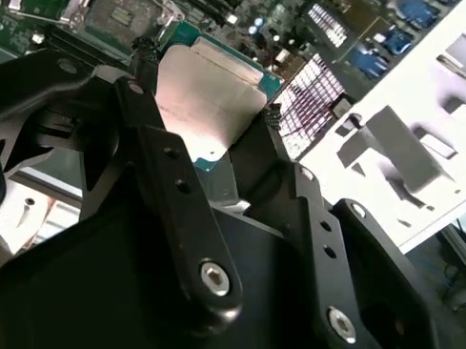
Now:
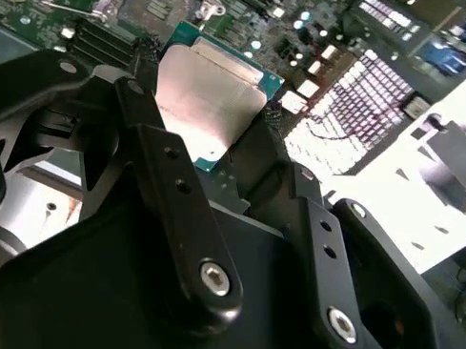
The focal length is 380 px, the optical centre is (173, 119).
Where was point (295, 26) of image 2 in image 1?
[250, 31]
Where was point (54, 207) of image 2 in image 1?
[33, 202]
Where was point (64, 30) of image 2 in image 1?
[34, 36]
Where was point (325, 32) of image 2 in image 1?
[278, 37]
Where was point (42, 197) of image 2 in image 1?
[21, 195]
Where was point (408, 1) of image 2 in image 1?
[343, 10]
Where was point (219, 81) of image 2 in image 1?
moved
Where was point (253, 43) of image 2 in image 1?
hidden
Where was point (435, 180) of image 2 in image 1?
[393, 176]
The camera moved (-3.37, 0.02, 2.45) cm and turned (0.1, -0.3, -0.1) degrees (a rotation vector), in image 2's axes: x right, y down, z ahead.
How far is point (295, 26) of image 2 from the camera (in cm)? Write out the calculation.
Match in image 1: (250, 31)
Lens distortion: small
Corrected for the turn = (250, 31) rotated by (-0.1, 0.3, 0.1) degrees = (252, 32)
Shift in x = 252 − 295 = -43 px
Pixels from centre = 252 − 173 = 79 px
Depth = (focal length × move right − pixels from centre × move ahead) / shift = (380 × (-3.37) − 79 × 2.45) / (-43) = (-1280.6 − 193.55) / (-43) = -1474.15 / (-43) = 34.3 cm
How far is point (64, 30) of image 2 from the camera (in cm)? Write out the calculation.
Match in image 1: (34, 36)
Lens distortion: small
Corrected for the turn = (34, 36) rotated by (-0.1, 0.3, 0.1) degrees = (36, 37)
Shift in x = 36 − 64 = -28 px
Pixels from centre = 36 − 173 = -137 px
Depth = (focal length × move right − pixels from centre × move ahead) / shift = (380 × (-3.37) − (-137) × 2.45) / (-28) = (-1280.6 − (-335.65)) / (-28) = -944.95 / (-28) = 33.7 cm
